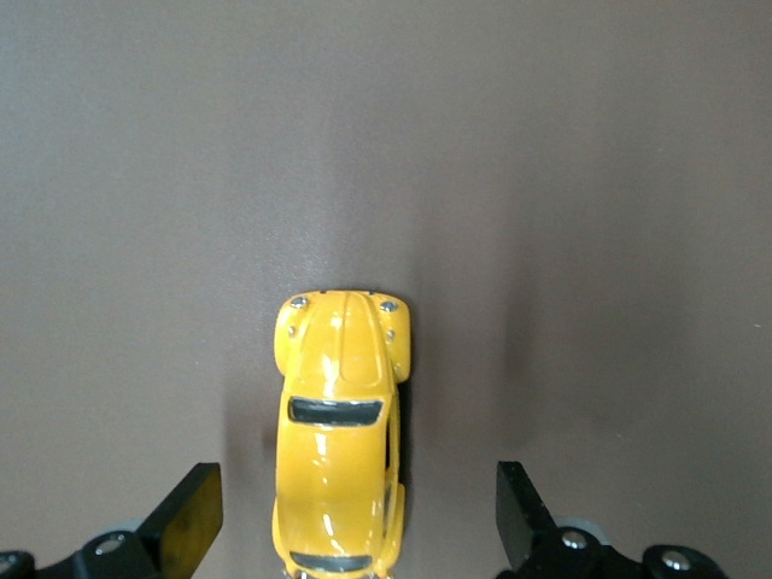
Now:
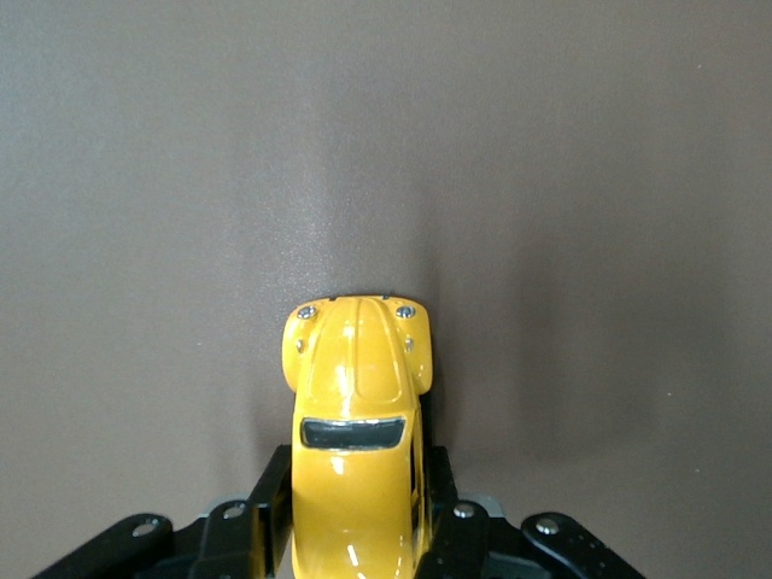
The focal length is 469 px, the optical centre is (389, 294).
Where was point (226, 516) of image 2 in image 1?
on the gripper
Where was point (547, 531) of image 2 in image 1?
on the gripper
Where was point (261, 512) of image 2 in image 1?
on the gripper
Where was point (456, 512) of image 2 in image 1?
on the gripper
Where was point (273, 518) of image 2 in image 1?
on the gripper
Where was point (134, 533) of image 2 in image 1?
on the gripper
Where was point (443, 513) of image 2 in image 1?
on the gripper
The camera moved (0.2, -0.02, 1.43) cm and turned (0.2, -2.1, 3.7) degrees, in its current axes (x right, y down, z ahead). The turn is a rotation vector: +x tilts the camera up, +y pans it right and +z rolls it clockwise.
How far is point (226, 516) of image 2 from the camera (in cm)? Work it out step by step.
Match in image 1: it moves with the camera, so can't triangulate
Depth ≈ 11.4 cm
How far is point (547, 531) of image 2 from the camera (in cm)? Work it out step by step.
Match in image 1: it moves with the camera, so can't triangulate
Depth ≈ 10.5 cm
